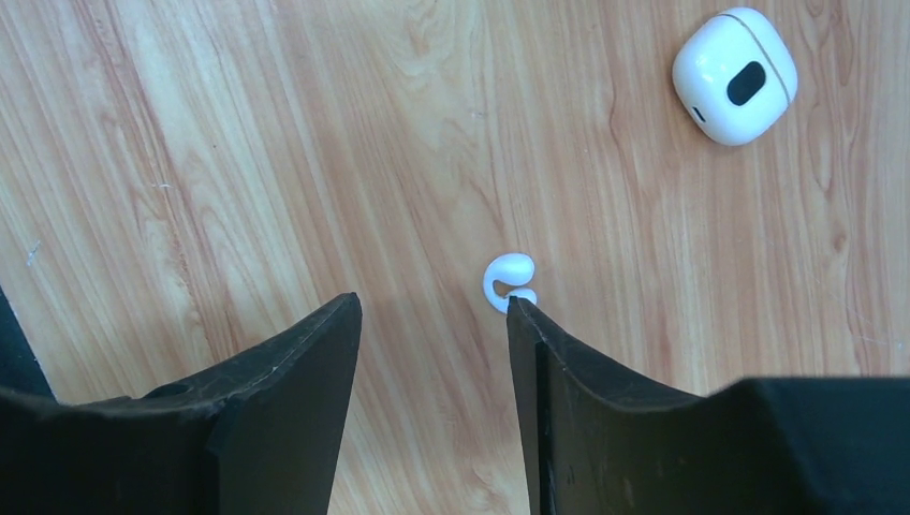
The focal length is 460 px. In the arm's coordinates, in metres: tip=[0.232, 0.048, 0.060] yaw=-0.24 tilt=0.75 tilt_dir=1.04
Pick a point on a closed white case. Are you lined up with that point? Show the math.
Closed white case: at (736, 75)
Where the gripper would land if lowered vertically: (407, 279)
Offset right in the picture ~ 0.134 m
Offset up in the picture ~ 0.083 m
Picture right, in the arm's axes = (cos(yaw), sin(yaw)) = (cos(-0.24), sin(-0.24)) = (0.971, -0.238)
Picture up, in the arm's axes = (-sin(yaw), cos(yaw)) = (0.238, 0.971)
Move = offset right * picture right + offset up * picture up = 0.134 * (0.971, -0.238) + 0.083 * (0.238, 0.971) = (0.150, 0.049) m
New position = tip + move = (0.232, 0.048) + (0.150, 0.049) = (0.382, 0.097) m
Length of the move = sqrt(0.150**2 + 0.049**2) = 0.158 m
Lined up (within 0.02 m)? 0.158 >= 0.02, so no
